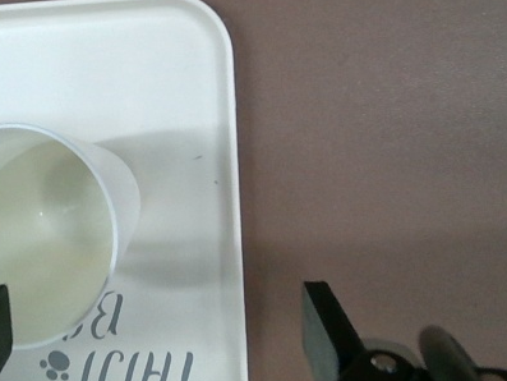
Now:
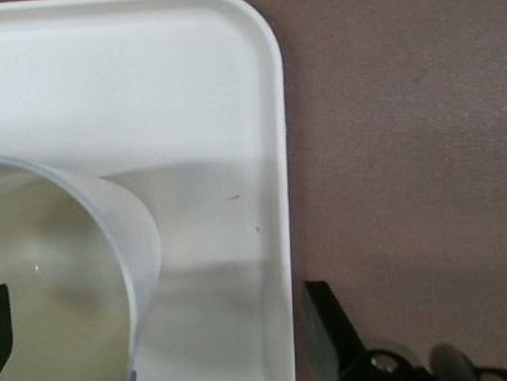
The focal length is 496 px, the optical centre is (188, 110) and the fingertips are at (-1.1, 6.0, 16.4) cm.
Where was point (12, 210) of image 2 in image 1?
[26, 167]
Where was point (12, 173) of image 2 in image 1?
[24, 139]
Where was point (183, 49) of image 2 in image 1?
[155, 40]
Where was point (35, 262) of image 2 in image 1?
[44, 208]
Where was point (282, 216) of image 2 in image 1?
[234, 172]
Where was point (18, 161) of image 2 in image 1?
[29, 130]
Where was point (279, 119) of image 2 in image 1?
[230, 96]
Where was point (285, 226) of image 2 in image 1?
[236, 180]
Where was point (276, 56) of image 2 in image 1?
[228, 46]
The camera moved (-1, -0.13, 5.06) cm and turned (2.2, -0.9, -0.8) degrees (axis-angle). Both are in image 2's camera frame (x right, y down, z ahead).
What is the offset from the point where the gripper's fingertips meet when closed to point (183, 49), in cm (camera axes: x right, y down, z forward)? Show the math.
In image 1: (155, 40)
Lens distortion: small
Corrected for the turn = (155, 40) rotated by (-2.2, 0.9, 0.8) degrees = (164, 59)
Parallax in x = 164 - 183 = -19 px
Pixels from centre = 164 - 188 = -24 px
Depth = (focal length * move right - pixels from centre * move ahead) / parallax = (496 * (-1) - (-24) * 5.06) / (-19) = (-496 - (-121.44)) / (-19) = -374.56 / (-19) = 19.7 cm
Right of the camera = (x - centre x) * depth / focal length = (183 - 188) * 19.7 / 496 = -0.2 cm
Down from the camera = (y - centre y) * depth / focal length = (49 - 110) * 19.7 / 496 = -2.4 cm
From the fingertips = (right, down, depth) - fingertips = (-0.2, -2.4, 19.7) - (-1.1, 6.0, 16.4) = (0.9, -8.4, 3.3) cm
Between the fingers? no
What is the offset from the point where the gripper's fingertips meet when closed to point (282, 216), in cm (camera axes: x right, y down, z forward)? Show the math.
In image 1: (234, 172)
Lens distortion: small
Corrected for the turn = (234, 172) rotated by (-2.2, 0.9, 0.8) degrees = (241, 192)
Parallax in x = 241 - 282 = -41 px
Pixels from centre = 241 - 188 = 53 px
Depth = (focal length * move right - pixels from centre * move ahead) / parallax = (496 * (-1) - 53 * 5.06) / (-41) = (-496 - 268.18) / (-41) = -764.18 / (-41) = 18.6 cm
Right of the camera = (x - centre x) * depth / focal length = (282 - 188) * 18.6 / 496 = 3.5 cm
Down from the camera = (y - centre y) * depth / focal length = (216 - 110) * 18.6 / 496 = 4.0 cm
From the fingertips = (right, down, depth) - fingertips = (3.5, 4.0, 18.6) - (-1.1, 6.0, 16.4) = (4.6, -2.0, 2.2) cm
Between the fingers? no
